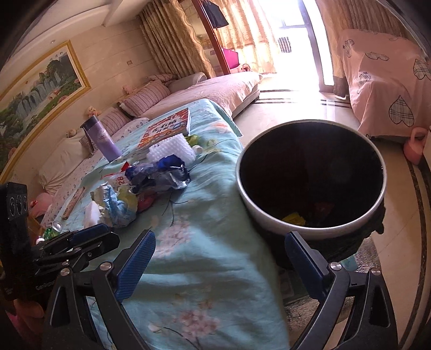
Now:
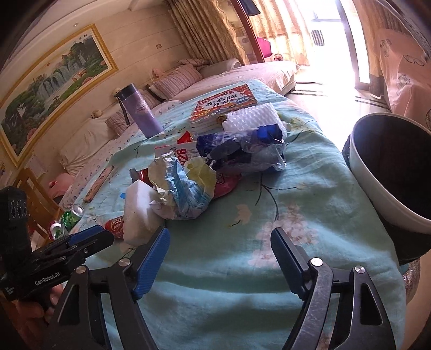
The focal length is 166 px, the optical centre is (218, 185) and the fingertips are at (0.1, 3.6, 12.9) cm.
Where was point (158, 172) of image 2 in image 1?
[99, 196]
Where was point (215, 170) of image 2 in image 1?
[134, 192]
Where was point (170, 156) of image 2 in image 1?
[106, 185]
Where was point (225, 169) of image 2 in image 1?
[143, 191]
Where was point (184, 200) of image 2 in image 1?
[115, 214]
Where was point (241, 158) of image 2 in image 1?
[150, 183]
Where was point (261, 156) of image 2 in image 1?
[161, 180]
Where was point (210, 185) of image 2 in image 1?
[133, 203]
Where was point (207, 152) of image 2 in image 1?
[131, 180]
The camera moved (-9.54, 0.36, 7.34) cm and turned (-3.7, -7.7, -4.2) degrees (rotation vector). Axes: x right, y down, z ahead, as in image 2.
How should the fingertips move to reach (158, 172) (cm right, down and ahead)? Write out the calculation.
Match in image 1: (99, 196)
Lens distortion: too large to triangulate
Estimated depth ≈ 16.1 cm
Right of the camera ≈ -6.2 cm
Down from the camera ≈ -1.3 cm
Offset = (right, down, depth) - fingertips = (-6.2, -1.3, 16.1) - (0.1, 3.6, 12.9) = (-6.3, -4.9, 3.2) cm
Between the fingers? no
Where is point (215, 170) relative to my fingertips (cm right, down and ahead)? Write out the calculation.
Match in image 1: (134, 192)
Lens distortion: too large to triangulate
Estimated depth ≈ 18.7 cm
Right of the camera = (x - centre x) * depth / focal length = (215 - 218) * 18.7 / 166 = -0.3 cm
Down from the camera = (y - centre y) * depth / focal length = (170 - 185) * 18.7 / 166 = -1.7 cm
Offset = (right, down, depth) - fingertips = (-0.3, -1.7, 18.7) - (0.1, 3.6, 12.9) = (-0.4, -5.3, 5.8) cm
Between the fingers? no
